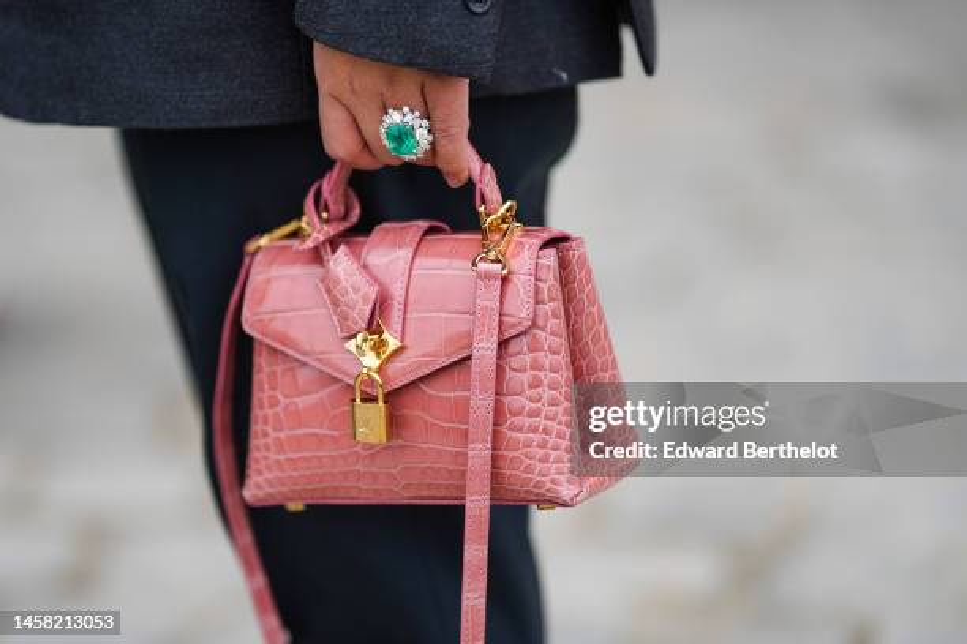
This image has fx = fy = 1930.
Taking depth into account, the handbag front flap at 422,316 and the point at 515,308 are 5.0 centimeters apart.
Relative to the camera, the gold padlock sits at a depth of 94.4 centimeters.
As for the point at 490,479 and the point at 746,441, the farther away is the point at 746,441.
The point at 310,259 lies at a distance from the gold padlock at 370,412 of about 9.3 centimeters.
